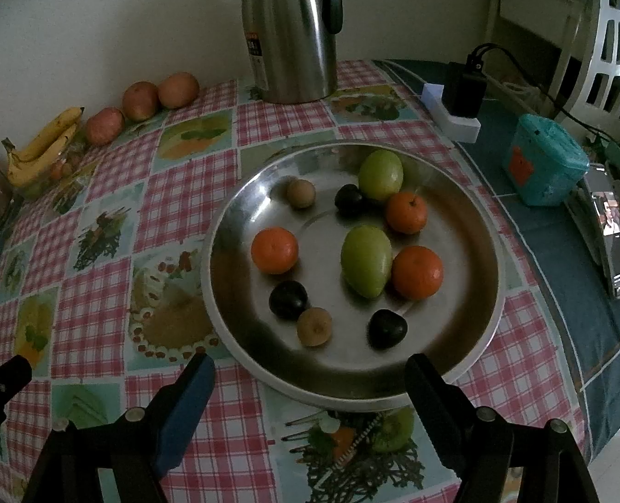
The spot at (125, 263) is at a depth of 25 centimetres.
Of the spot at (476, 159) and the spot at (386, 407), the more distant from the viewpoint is the spot at (476, 159).
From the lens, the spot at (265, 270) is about 21 centimetres away.
